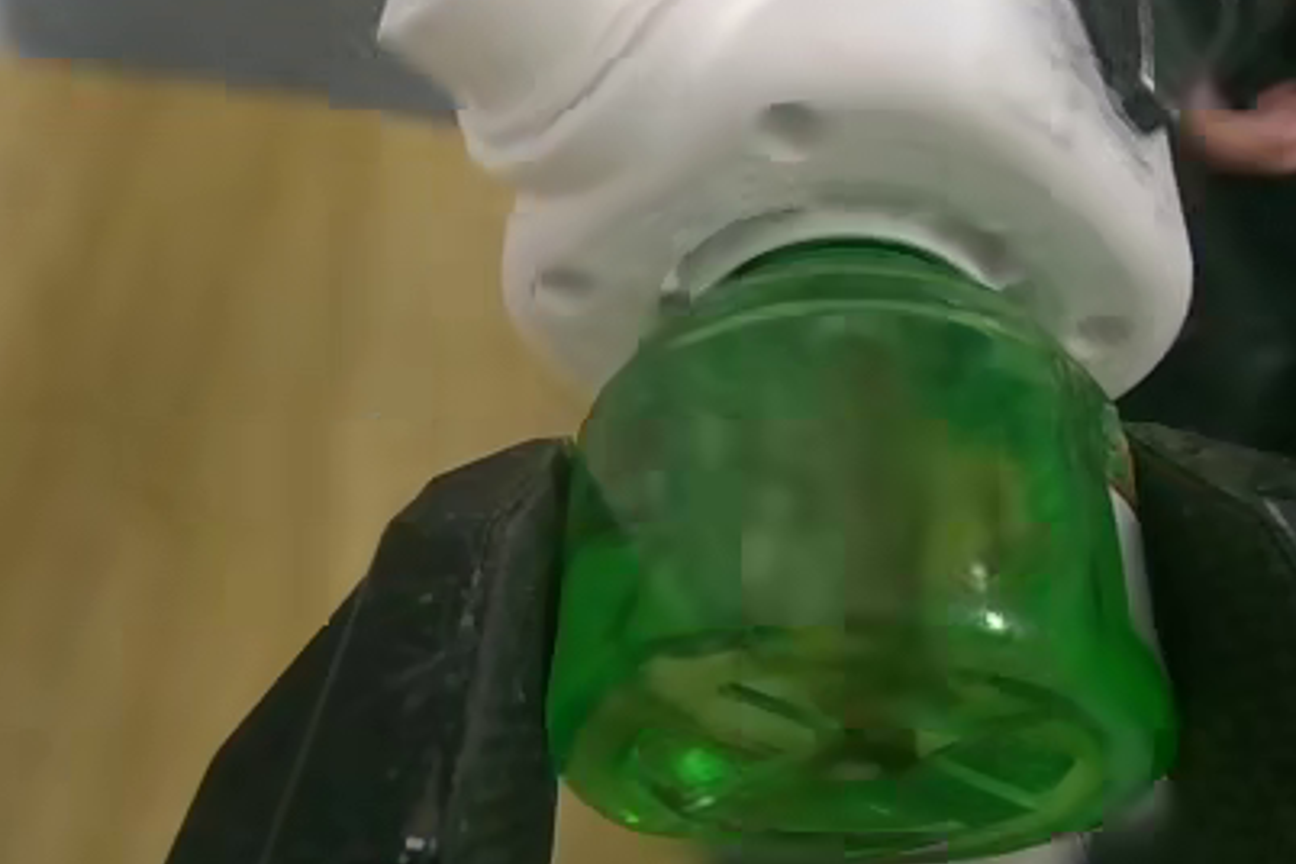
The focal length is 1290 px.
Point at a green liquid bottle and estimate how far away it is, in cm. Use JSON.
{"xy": [846, 578], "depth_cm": 7.2}
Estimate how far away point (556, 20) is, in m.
0.09
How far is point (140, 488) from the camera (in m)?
0.37
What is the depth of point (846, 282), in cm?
8.5
